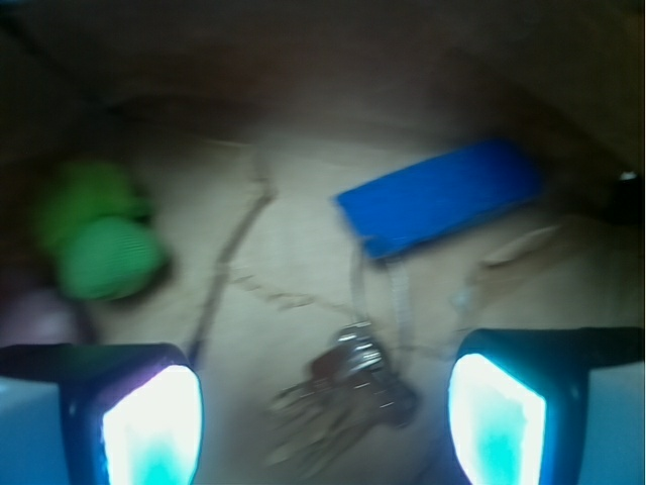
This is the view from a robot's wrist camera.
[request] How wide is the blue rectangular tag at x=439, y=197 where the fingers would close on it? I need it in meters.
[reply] around 0.028 meters
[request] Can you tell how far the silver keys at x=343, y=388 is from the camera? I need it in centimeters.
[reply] around 12.8 centimeters
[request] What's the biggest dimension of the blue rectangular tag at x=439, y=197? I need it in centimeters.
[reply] around 7.0 centimeters
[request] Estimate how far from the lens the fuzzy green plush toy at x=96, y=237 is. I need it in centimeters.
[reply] around 12.4 centimeters
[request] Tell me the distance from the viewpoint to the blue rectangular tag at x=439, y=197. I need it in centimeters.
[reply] around 12.0 centimeters
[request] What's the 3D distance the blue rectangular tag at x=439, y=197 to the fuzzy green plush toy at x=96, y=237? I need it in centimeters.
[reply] around 13.0 centimeters
